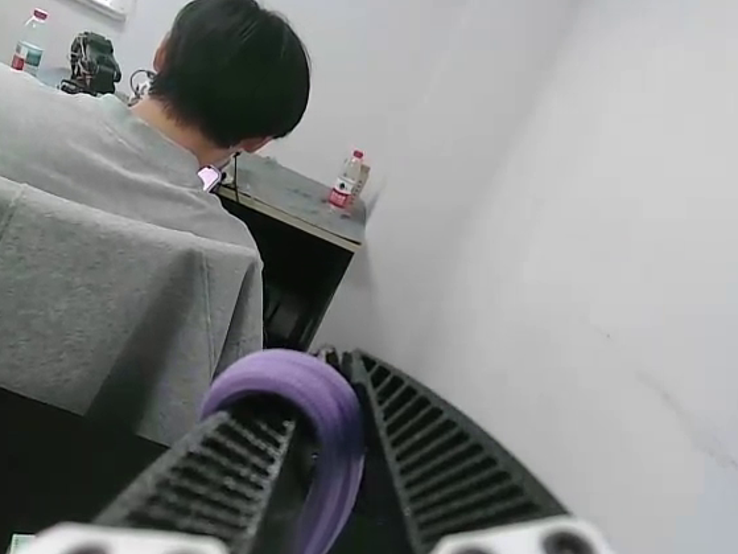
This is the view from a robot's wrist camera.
> Let me know whether the spot at x=589, y=267 is farther from the camera than 20 inches.
yes
> Of the two, the purple tape roll at x=312, y=436 and the spot at x=250, y=17, which is closest to the camera?
the purple tape roll at x=312, y=436
> The spot at x=662, y=58 and the spot at x=371, y=172: which is further from the camera?
the spot at x=371, y=172
> At what distance from the camera does the spot at x=667, y=23 appear in inches?
44 inches
> Would the spot at x=318, y=3 be more than 100 inches from the camera in this shot?
no
> Tell me the distance between the spot at x=589, y=267 and the purple tape roll at x=312, y=436. [inches]
40 inches
> Estimate how far the spot at x=371, y=172 lies from the spot at x=603, y=23 in the physical scene. [inches]
40 inches
